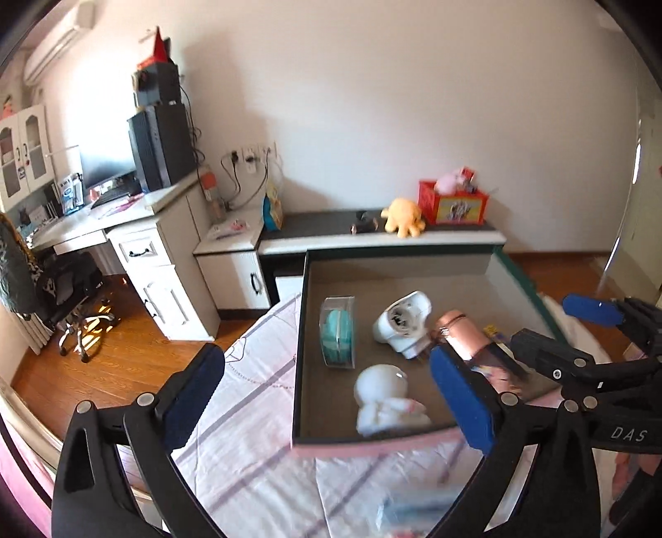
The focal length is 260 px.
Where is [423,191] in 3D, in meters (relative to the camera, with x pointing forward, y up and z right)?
(1.224, 0.426, 0.514)

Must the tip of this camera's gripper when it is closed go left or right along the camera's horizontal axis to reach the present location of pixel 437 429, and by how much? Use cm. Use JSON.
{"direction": "right", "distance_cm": 7.9}

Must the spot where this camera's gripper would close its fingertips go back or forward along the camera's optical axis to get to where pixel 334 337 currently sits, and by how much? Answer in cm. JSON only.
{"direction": "forward", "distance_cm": 9.8}

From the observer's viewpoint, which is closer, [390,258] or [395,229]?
[390,258]

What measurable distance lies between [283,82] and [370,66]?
1.393ft

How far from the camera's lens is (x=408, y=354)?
0.234 metres

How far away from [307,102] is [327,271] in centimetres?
105.6

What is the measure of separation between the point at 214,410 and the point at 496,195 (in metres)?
1.716

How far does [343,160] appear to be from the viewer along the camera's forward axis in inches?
46.93

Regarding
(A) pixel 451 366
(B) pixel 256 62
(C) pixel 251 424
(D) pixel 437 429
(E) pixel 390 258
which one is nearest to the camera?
(A) pixel 451 366

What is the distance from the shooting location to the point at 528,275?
55.25 inches

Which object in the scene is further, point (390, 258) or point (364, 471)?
point (390, 258)

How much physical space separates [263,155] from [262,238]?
0.434 metres

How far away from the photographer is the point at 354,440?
144 mm

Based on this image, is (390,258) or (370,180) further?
(370,180)

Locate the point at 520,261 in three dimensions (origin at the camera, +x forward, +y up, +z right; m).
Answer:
(1.536, 0.085, 1.497)

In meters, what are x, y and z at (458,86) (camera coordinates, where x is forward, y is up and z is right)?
(0.930, 0.971, 0.695)

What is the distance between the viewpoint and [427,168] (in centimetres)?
121.0

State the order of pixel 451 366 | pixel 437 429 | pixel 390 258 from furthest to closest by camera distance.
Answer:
pixel 390 258 > pixel 437 429 > pixel 451 366

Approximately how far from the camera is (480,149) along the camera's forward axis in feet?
3.693

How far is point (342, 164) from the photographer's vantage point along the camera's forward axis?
1203mm

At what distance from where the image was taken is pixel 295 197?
130.0cm

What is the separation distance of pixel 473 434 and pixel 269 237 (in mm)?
1146

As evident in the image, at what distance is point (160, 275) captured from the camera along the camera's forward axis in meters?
0.905

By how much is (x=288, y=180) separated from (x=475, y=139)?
3.509 feet

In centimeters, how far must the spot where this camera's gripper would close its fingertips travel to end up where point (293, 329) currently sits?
17.1

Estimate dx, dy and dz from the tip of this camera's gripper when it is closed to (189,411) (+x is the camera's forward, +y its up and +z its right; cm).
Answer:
(-5.7, -1.6, -4.9)
